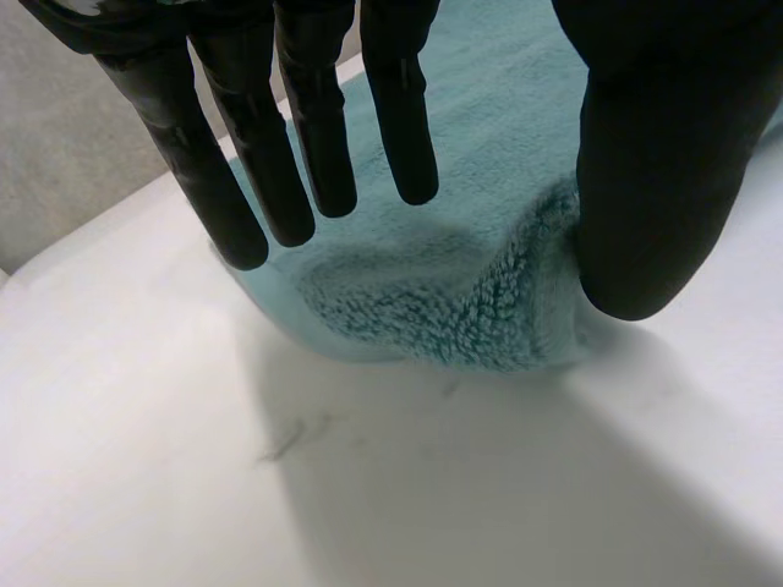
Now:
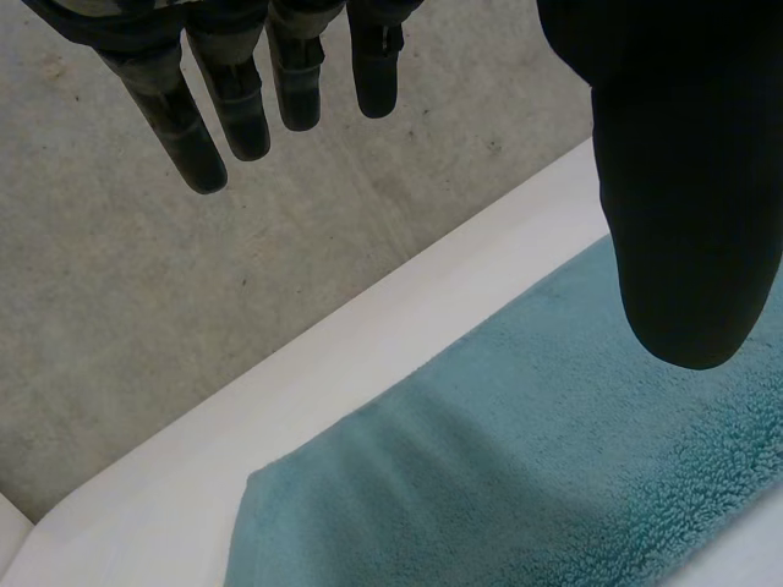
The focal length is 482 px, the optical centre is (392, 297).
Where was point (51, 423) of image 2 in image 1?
[9, 180]
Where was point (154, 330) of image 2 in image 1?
[108, 90]
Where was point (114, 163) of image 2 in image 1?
out of view
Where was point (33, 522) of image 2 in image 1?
[9, 274]
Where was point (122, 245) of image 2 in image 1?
out of view
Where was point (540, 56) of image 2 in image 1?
out of view
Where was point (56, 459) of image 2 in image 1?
[21, 217]
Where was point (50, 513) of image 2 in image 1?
[23, 266]
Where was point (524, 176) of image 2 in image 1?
out of view
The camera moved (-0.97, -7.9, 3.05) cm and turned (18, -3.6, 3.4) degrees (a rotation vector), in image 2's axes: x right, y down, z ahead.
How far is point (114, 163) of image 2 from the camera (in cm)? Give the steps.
Match in image 1: out of view, so can't triangulate
Depth ≈ 55.9 cm
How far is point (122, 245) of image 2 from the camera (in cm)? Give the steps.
Match in image 1: out of view, so can't triangulate
Depth ≈ 57.1 cm
